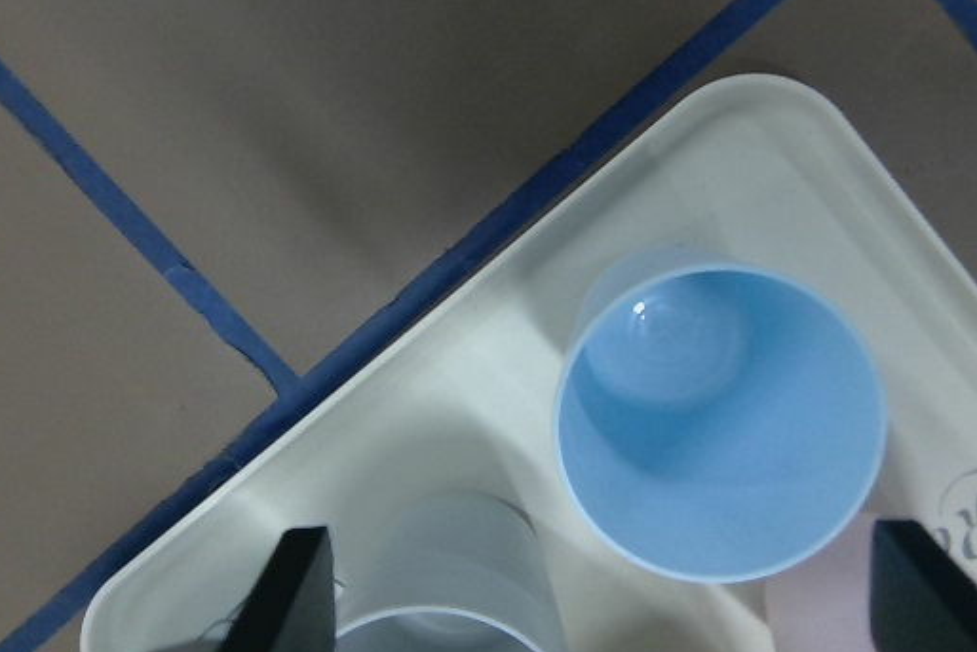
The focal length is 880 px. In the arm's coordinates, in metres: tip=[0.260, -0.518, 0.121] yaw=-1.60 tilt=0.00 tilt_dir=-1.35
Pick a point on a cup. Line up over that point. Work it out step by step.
Cup: pixel (453, 603)
Where the gripper would land: (578, 428)
Gap right in the image ≈ -0.031 m
Gap up in the image ≈ -0.039 m
Image right, in the arm's axes = (cos(yaw), sin(yaw)) = (cos(-1.60), sin(-1.60)) = (-0.029, -1.000)
Image up, in the arm's axes = (-sin(yaw), cos(yaw)) = (1.000, -0.029)
Move = gap right × image right + gap up × image up = -0.031 × (-0.029, -1.000) + (-0.039) × (1.000, -0.029) = (-0.038, 0.032) m
New position = tip + move = (0.260, -0.518) + (-0.038, 0.032) = (0.222, -0.486) m
Distance to move = √((-0.038)² + 0.032²) = 0.050 m
Already lined up (within 0.02 m)? 0.050 ≥ 0.02, so no
